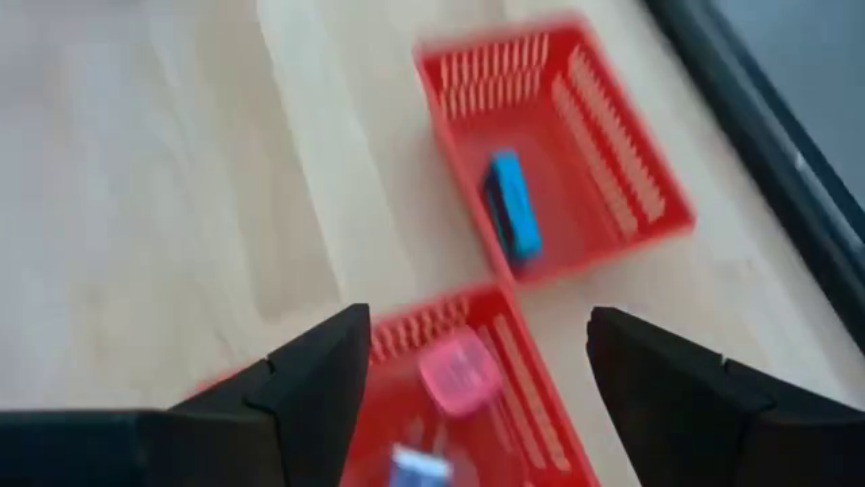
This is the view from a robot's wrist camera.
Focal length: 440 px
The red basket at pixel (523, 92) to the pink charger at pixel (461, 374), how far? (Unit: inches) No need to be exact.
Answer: Approx. 8in
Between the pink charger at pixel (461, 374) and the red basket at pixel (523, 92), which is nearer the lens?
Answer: The pink charger
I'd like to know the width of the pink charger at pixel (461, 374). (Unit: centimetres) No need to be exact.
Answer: Approx. 3cm
